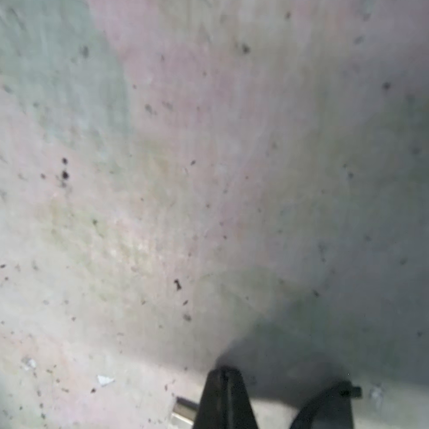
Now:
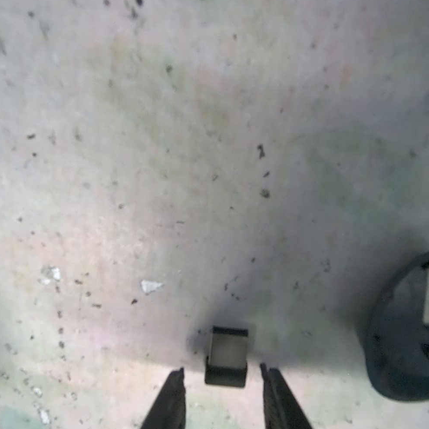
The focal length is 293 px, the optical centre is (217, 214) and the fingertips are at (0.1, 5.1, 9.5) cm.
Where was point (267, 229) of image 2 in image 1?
[193, 345]
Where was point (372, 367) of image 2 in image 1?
out of view
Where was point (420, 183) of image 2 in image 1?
[328, 317]
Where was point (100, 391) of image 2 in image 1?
out of view
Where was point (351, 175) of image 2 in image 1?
[260, 307]
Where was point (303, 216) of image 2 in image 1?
[223, 338]
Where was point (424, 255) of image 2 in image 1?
[342, 384]
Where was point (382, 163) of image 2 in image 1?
[288, 299]
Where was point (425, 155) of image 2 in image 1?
[328, 295]
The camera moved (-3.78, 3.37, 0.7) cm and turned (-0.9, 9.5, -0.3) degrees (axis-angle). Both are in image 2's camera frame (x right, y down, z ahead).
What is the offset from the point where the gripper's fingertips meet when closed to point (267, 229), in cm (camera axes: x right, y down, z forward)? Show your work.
Same point in image 1: (193, 345)
Lens distortion: small
Corrected for the turn = (193, 345) rotated by (0.9, -9.5, 0.3) degrees = (143, 343)
Disparity in x = 143 - 267 = -124 px
Pixels from centre = 143 - 217 = -74 px
Depth = (focal length × move right - pixels from centre × move ahead) / disparity = (293 × (-3.78) - (-74) × 0.7) / (-124) = (-1107.54 - (-51.8)) / (-124) = -1055.74 / (-124) = 8.5 cm
Right of the camera = (x - centre x) × depth / focal length = (267 - 217) × 8.5 / 293 = 1.5 cm
Down from the camera = (y - centre y) × depth / focal length = (229 - 214) × 8.5 / 293 = 0.4 cm
From the fingertips = (right, down, depth) - fingertips = (1.5, 0.4, 8.5) - (0.1, 5.1, 9.5) = (1.4, -4.7, -1.0) cm
Between the fingers? no
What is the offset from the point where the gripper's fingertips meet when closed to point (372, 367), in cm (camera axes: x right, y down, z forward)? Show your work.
Same point in image 1: out of view, so can't triangulate
Estimated depth ≈ 9.1 cm
Right of the camera ≈ 4.8 cm
Down from the camera ≈ 4.4 cm
From the fingertips = (right, down, depth) - fingertips = (4.8, 4.4, 9.1) - (0.1, 5.1, 9.5) = (4.7, -0.7, -0.4) cm
Between the fingers? maybe
